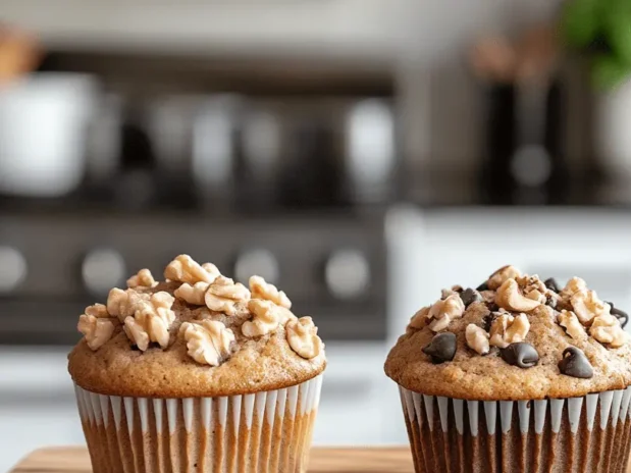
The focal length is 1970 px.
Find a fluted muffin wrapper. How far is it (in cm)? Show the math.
Position in the image: (200, 450)
Edge pixels: (91, 456), (310, 445)
Size in the image = sqrt((310 - 91)^2 + (456 - 445)^2) = 219 px
Physical size: about 6.1 cm
Depth = focal length * physical size / size in the image = 1970 * 6.1 / 219 = 54.9 cm
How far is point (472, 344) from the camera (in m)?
0.543
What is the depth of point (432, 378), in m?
0.542
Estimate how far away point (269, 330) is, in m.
0.545
